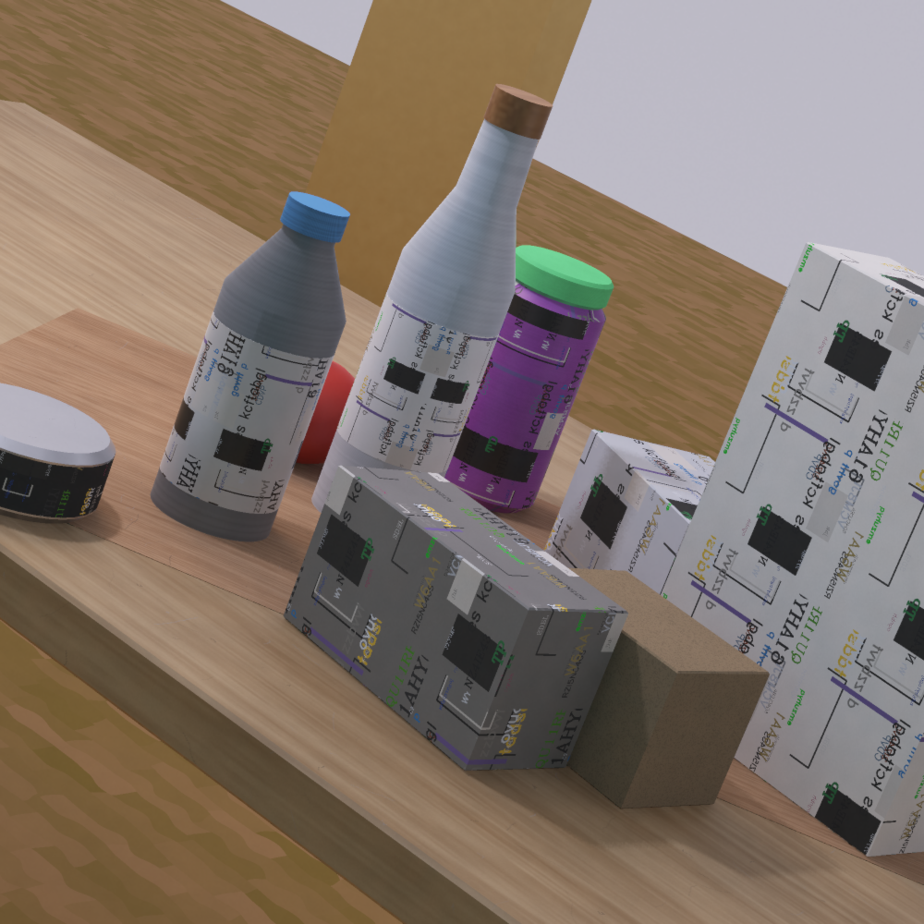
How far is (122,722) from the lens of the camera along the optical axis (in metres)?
2.48

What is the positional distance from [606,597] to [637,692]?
1.66 inches

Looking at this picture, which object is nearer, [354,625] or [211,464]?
[354,625]

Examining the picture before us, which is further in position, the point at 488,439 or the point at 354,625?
the point at 488,439

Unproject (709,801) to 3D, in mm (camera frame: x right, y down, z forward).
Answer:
(107, 147, 1086)

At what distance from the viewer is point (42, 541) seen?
1098 millimetres

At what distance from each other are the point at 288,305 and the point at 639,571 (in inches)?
9.17

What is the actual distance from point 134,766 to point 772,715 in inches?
53.15

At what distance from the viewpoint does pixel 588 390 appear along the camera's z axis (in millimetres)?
4454

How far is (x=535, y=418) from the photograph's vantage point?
1.35 metres

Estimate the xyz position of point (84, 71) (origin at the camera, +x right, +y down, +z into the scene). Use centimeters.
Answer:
(-83.5, -86.4, 554.9)

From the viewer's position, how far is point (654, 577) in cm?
123.7

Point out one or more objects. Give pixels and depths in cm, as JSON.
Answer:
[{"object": "jar", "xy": [530, 380], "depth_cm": 134.6}]

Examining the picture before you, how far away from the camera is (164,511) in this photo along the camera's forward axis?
1.19 m

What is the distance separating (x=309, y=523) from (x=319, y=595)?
0.500 ft

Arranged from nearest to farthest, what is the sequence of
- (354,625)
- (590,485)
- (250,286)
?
(354,625)
(250,286)
(590,485)

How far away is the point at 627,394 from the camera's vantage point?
4.54m

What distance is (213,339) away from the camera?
45.95 inches
